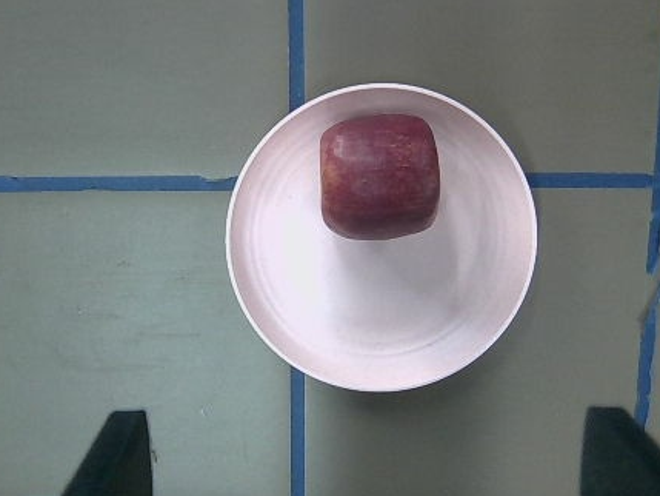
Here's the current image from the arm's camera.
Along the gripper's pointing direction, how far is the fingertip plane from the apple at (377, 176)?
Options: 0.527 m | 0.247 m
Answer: 0.247 m
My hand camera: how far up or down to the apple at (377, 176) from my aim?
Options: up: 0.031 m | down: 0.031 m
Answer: up: 0.031 m
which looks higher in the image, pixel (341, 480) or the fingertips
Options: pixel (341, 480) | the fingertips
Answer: the fingertips
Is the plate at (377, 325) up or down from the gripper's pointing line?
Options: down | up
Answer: down
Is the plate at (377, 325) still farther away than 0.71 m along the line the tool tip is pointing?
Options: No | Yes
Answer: No
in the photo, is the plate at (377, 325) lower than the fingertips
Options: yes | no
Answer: no
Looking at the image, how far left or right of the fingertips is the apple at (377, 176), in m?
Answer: right: 0.019 m
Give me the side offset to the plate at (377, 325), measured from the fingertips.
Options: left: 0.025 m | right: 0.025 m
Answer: right: 0.025 m
